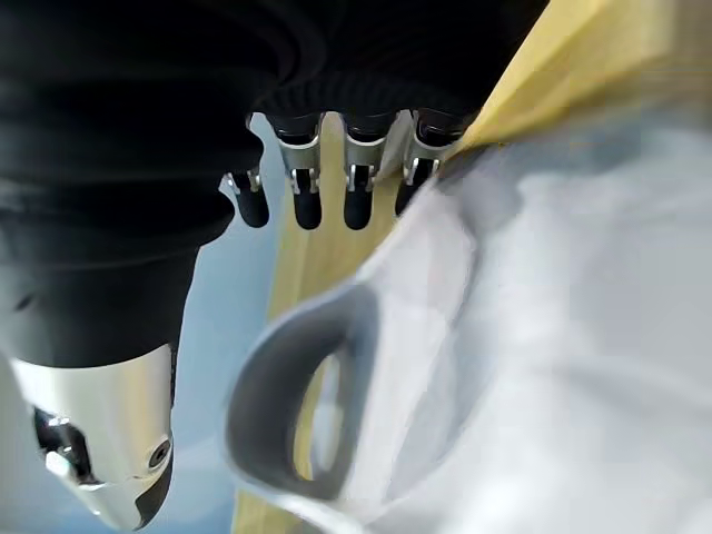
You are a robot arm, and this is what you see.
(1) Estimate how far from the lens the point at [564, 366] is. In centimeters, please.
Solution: The z-distance from the camera to the point at [564, 366] is 11.4 cm.
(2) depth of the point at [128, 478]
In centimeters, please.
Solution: From the viewpoint of this photo, the point at [128, 478] is 7.7 cm away.
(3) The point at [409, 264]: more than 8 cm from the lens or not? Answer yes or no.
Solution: yes
